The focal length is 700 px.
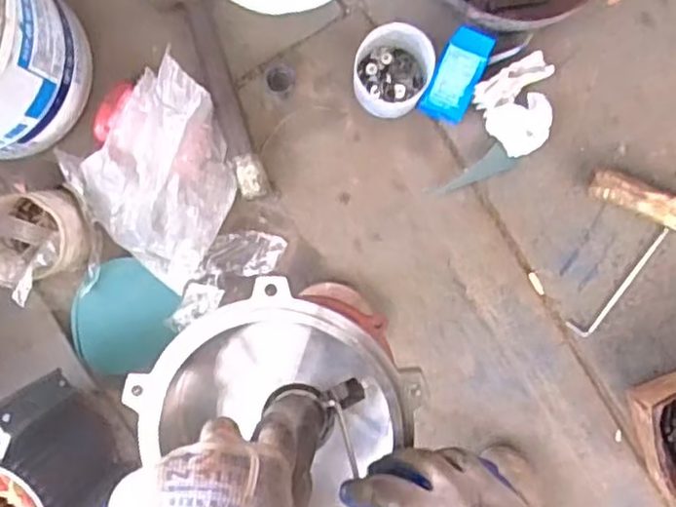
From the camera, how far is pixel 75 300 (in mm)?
956

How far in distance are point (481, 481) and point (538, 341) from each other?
0.530m

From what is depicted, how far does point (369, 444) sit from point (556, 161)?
54.1cm

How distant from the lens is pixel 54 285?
95.2 cm

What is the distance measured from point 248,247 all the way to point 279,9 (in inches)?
12.64

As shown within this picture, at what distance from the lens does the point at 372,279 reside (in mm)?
948

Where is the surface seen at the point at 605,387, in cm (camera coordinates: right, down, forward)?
(36.0, 18.0, 94.2)

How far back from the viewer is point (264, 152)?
3.095ft

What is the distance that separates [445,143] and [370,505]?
58.8cm

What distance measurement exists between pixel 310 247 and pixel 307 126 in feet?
0.533

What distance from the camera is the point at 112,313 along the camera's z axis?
0.962 meters

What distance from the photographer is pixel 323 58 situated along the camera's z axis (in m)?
0.938

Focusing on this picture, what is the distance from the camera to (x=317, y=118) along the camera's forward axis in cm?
94.0

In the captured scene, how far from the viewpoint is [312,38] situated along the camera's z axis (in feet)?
3.088

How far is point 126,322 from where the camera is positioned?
965 mm

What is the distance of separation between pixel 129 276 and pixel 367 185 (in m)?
0.347

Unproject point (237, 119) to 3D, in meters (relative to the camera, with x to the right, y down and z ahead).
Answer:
(-0.130, -0.173, 0.903)

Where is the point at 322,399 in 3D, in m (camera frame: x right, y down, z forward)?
(-0.012, 0.118, 0.568)
